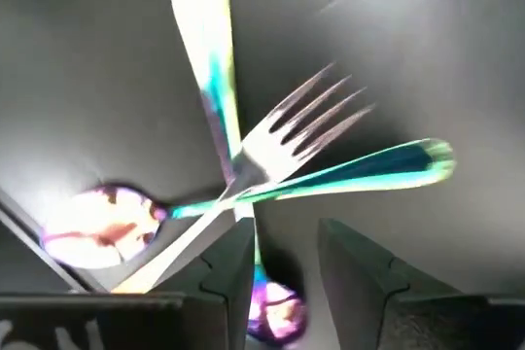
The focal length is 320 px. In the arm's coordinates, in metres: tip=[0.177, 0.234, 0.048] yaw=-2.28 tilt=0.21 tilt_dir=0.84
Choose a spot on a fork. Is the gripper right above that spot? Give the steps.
Fork: pixel (271, 157)
Spot straight below the gripper: (299, 178)
Error right in the picture ≈ -0.014 m
Error up in the picture ≈ 0.010 m
Picture right, in the arm's axes = (cos(yaw), sin(yaw)) = (cos(-2.28), sin(-2.28)) = (-0.651, -0.759)
Picture up, in the arm's axes = (-sin(yaw), cos(yaw)) = (0.759, -0.651)
Move = error right × picture right + error up × picture up = -0.014 × (-0.651, -0.759) + 0.010 × (0.759, -0.651) = (0.017, 0.004) m
Goal = tip + move = (0.177, 0.234) + (0.017, 0.004) = (0.194, 0.238) m
Length of the move = √(0.017² + 0.004²) = 0.017 m
Lined up (within 0.02 m)? 0.017 < 0.02, so yes
